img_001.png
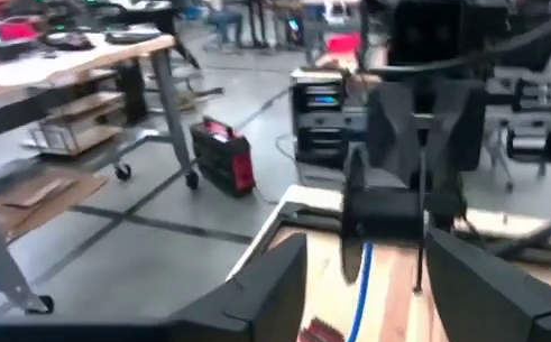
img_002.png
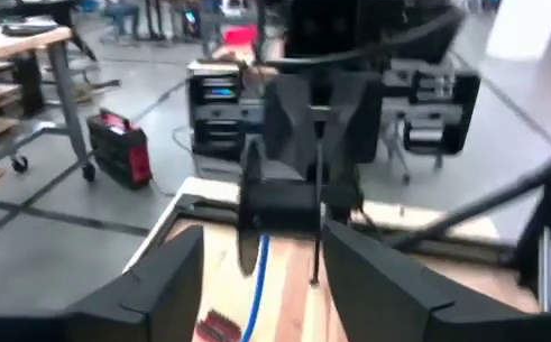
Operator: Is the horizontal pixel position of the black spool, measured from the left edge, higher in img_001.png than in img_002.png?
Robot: yes
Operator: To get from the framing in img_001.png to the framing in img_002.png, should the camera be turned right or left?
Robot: right
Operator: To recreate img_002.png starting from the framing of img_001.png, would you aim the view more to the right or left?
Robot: right
